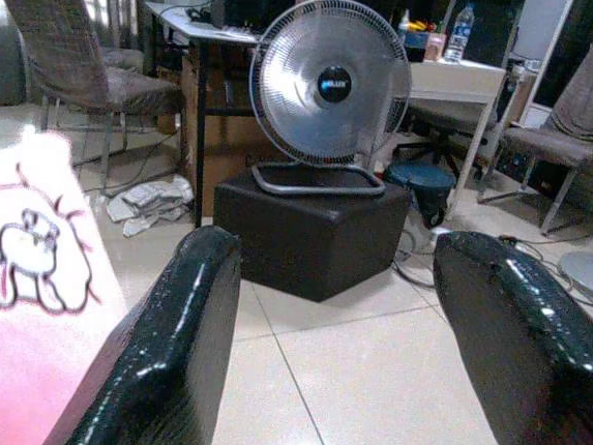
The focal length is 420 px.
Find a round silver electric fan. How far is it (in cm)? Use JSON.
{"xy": [330, 69], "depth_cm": 110.6}
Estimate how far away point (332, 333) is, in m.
1.112
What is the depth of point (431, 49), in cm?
141.3
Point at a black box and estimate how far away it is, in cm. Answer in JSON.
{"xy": [335, 233], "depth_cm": 110.3}
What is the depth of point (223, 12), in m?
1.314
